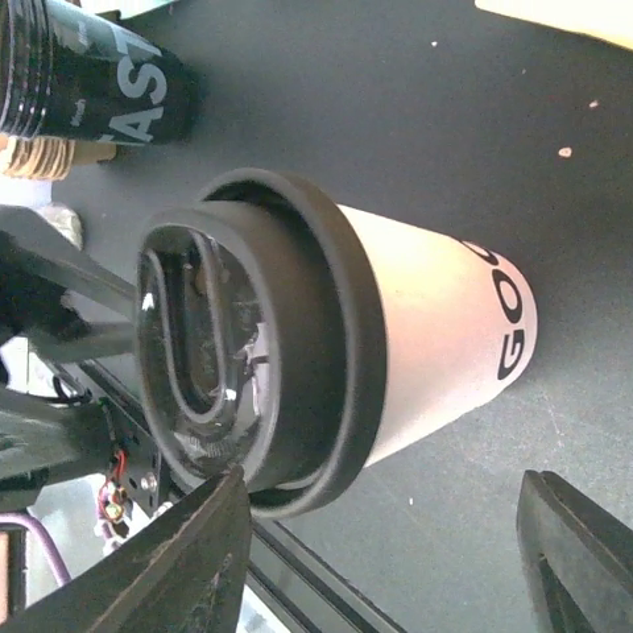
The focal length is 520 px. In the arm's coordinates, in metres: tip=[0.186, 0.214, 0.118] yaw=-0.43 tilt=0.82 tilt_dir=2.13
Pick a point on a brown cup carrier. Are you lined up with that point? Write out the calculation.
Brown cup carrier: at (45, 157)
Where the gripper would land, going straight down: (602, 403)
Gap right in the image ≈ -0.410 m
Gap up in the image ≈ 0.152 m
Image right, in the arm's axes = (cos(yaw), sin(yaw)) = (cos(-0.43), sin(-0.43)) = (0.909, -0.417)
Image up, in the arm's axes = (-sin(yaw), cos(yaw)) = (0.417, 0.909)
Move = gap right · image right + gap up · image up = -0.410 · (0.909, -0.417) + 0.152 · (0.417, 0.909) = (-0.309, 0.309) m
Goal = tip + move = (0.186, 0.214) + (-0.309, 0.309) = (-0.123, 0.523) m
Distance to move = √((-0.309)² + 0.309²) = 0.437 m
Lined up (within 0.02 m)? 0.437 ≥ 0.02, so no
